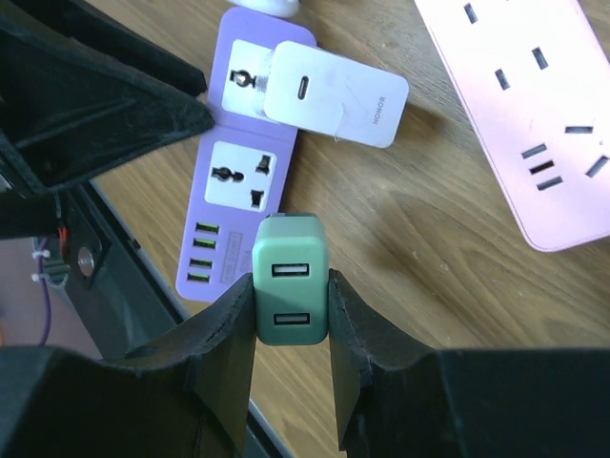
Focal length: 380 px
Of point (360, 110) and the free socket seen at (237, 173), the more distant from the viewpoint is the free socket seen at (237, 173).
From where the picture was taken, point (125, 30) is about 7.3in away.
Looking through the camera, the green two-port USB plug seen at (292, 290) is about 5.0in away.
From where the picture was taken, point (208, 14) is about 10.2in away.
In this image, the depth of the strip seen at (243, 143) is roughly 7.8in.
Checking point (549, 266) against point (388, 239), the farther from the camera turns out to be point (388, 239).
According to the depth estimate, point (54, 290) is 17.7in from the camera.
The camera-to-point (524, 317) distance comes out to 6.6in.
